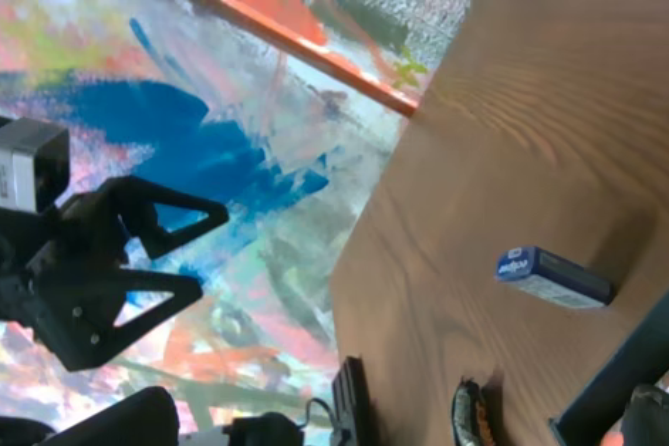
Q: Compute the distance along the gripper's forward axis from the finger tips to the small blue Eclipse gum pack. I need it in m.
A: 0.203 m
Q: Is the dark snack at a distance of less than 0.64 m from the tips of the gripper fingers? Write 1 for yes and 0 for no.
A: 1
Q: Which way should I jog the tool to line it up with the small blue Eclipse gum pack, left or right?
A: right
